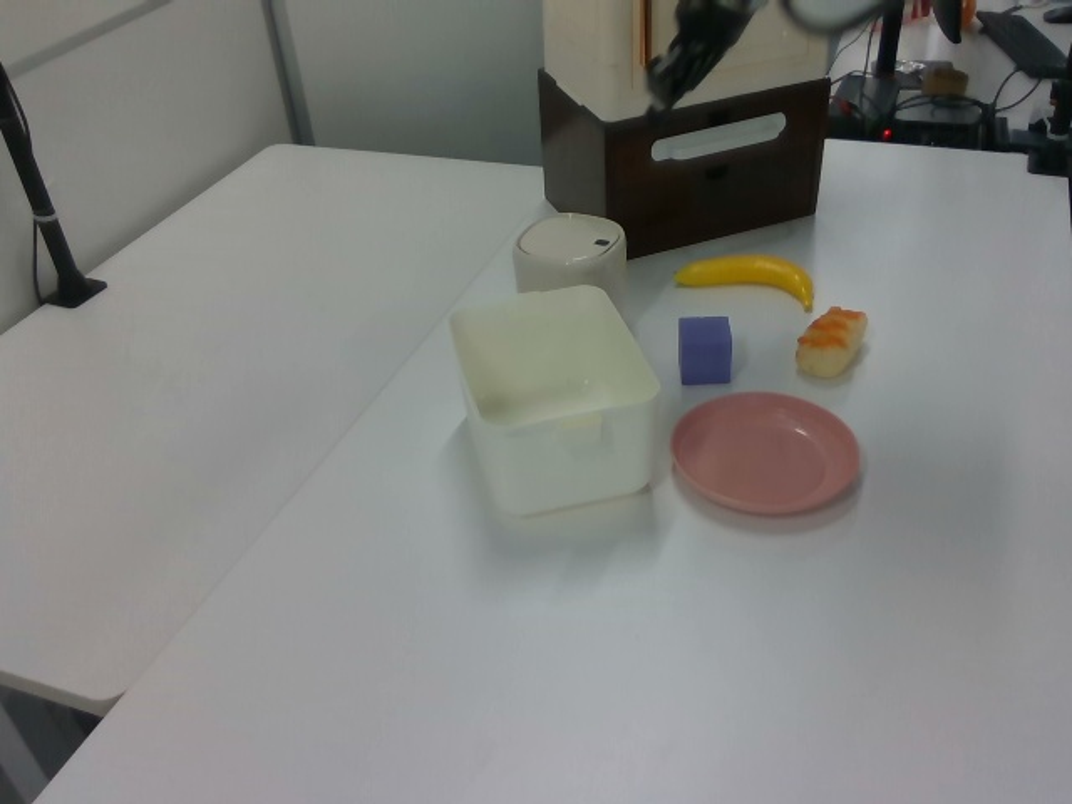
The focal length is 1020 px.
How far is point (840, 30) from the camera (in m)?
0.908
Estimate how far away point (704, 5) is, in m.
1.037
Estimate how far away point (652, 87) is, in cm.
112.4
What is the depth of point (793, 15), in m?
0.915
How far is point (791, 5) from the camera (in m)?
0.902
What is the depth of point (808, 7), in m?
0.890
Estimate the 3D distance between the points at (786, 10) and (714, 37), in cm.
14.0
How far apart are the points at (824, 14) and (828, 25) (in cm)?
1.5
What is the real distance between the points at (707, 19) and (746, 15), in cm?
3.9
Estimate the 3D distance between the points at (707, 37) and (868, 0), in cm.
21.0
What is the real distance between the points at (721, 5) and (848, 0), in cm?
18.3
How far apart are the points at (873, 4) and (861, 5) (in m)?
0.010
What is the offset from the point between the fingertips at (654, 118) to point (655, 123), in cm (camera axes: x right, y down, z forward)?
0.1, 0.8, -0.7
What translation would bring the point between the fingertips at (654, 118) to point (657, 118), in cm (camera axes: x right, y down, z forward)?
0.2, 0.4, -1.4
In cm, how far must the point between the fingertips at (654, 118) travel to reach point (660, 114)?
1.8
